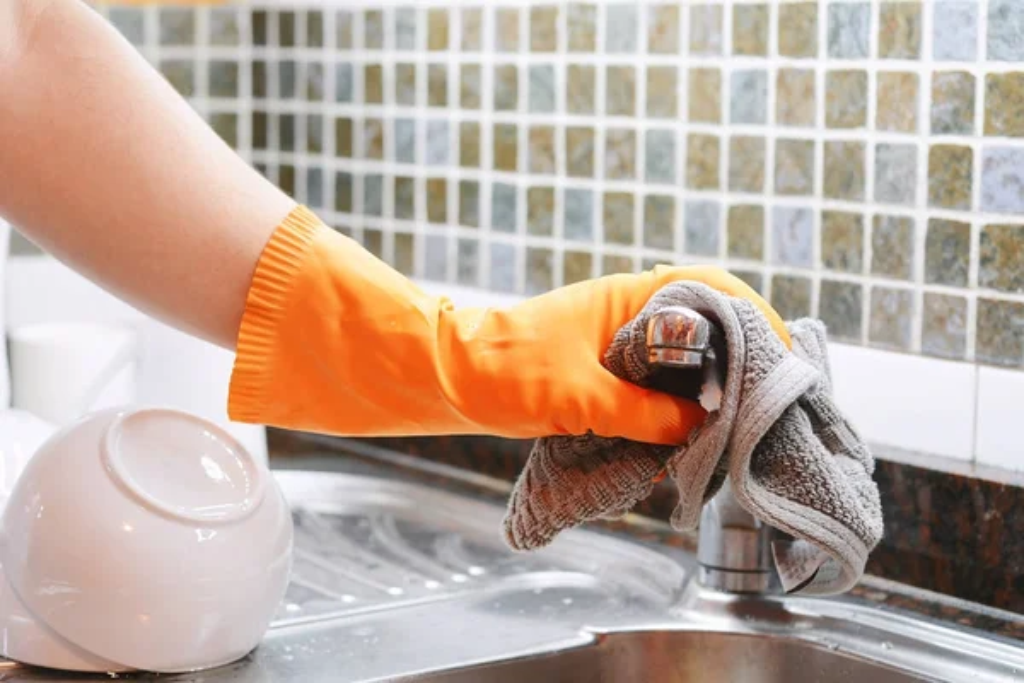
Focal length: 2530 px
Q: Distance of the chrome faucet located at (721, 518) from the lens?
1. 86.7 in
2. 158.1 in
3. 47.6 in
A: 3
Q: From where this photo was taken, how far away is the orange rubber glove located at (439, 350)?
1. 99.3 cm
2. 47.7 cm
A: 1
